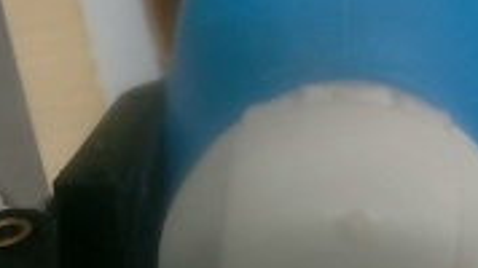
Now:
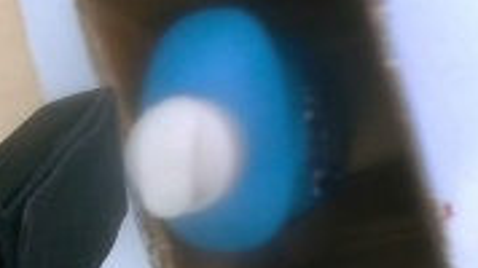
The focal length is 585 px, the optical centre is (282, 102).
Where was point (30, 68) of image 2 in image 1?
[78, 7]
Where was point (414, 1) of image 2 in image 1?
out of view
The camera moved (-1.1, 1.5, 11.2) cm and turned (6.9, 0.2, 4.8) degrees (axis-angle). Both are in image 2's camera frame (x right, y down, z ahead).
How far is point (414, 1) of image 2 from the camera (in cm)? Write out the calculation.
Match in image 1: out of view, so can't triangulate
Depth ≈ 33.9 cm
